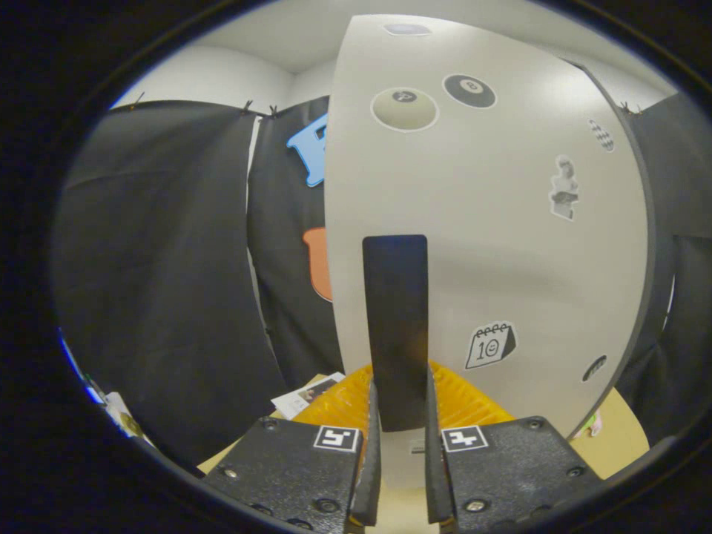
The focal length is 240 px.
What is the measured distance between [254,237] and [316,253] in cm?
33.2

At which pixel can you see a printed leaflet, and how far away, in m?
(305, 397), 0.573 m

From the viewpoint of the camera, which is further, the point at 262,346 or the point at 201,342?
the point at 262,346

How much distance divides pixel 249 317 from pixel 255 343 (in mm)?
130

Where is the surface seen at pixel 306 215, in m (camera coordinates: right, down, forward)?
(-0.201, -0.233, 0.936)

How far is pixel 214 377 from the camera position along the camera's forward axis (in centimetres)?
79.4

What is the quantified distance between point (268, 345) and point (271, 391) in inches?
10.34

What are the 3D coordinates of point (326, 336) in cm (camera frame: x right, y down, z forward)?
(-12.3, 30.9, 91.9)

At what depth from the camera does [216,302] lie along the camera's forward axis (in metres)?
0.86

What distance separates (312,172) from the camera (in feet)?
3.04

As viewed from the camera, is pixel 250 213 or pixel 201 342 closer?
pixel 201 342

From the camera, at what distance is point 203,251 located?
83.8cm

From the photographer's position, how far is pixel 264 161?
39.14 inches

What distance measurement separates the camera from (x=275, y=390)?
38.78 inches

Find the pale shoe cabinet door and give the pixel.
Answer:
[513,237]

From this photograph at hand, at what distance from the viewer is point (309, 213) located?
932mm

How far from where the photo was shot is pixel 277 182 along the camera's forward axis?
97.5cm

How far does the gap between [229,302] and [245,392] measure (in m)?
0.46
